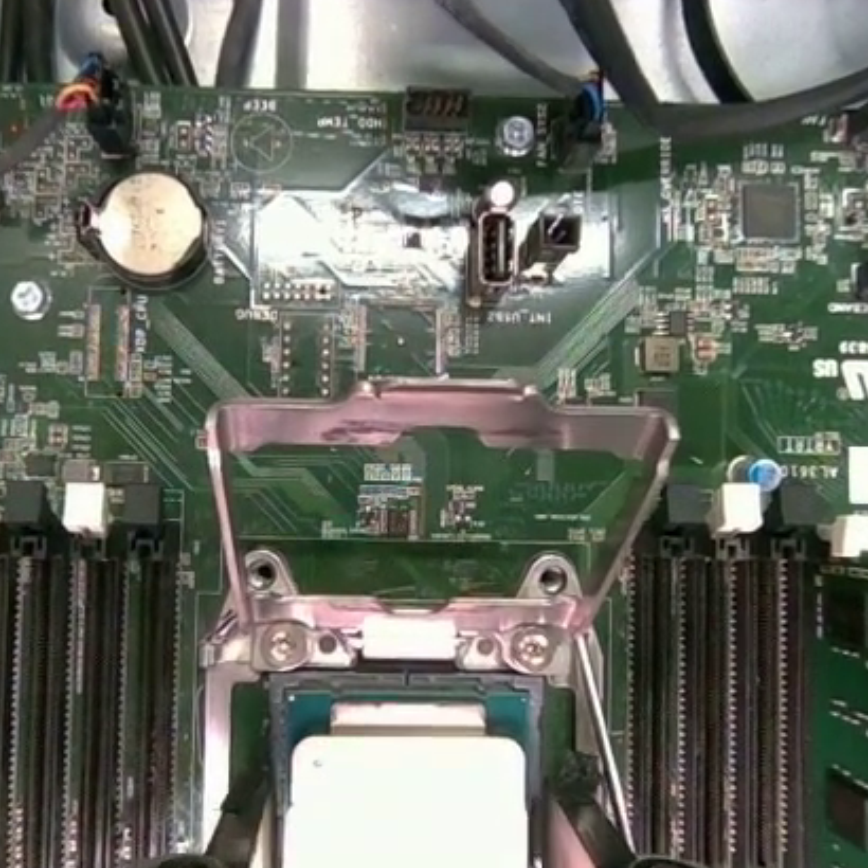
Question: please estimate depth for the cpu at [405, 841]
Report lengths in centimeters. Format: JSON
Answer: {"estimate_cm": 14.8}

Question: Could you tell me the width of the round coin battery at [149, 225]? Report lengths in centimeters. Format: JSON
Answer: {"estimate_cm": 2.2}

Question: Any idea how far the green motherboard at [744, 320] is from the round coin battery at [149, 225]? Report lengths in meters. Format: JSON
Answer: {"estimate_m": 0.119}

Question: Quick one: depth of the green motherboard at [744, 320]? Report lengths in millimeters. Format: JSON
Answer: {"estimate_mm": 168}

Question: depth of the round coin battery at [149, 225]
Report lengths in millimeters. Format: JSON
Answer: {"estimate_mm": 161}

